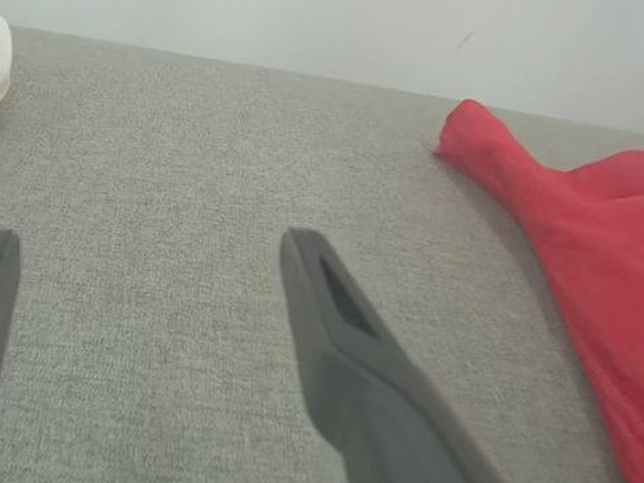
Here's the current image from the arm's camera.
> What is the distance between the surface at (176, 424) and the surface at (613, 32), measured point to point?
approximately 60.8 cm
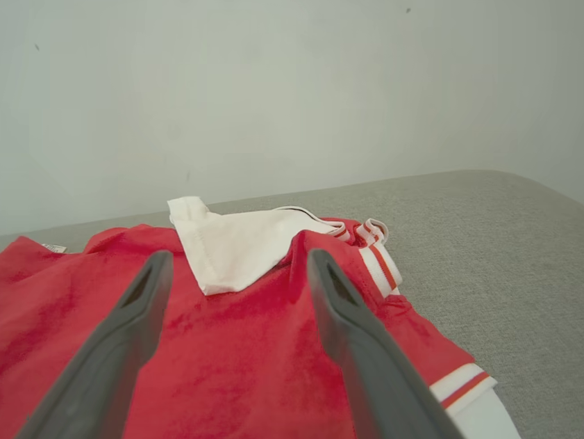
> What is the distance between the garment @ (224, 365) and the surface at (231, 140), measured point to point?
approximately 45.5 cm
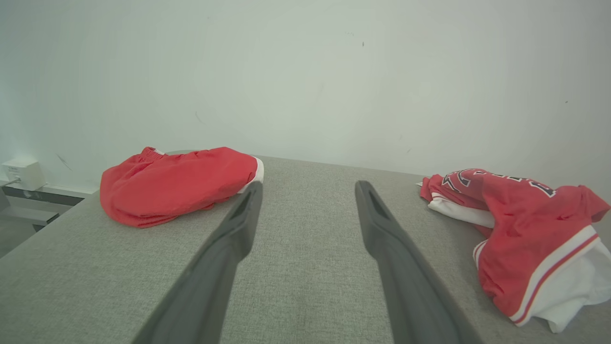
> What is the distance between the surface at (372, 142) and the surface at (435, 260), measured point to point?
approximately 42.4 cm
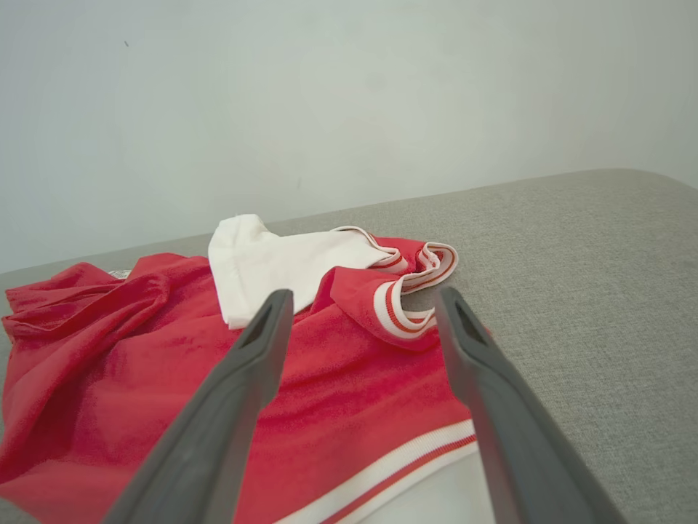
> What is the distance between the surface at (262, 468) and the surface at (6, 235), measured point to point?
approximately 82.4 cm
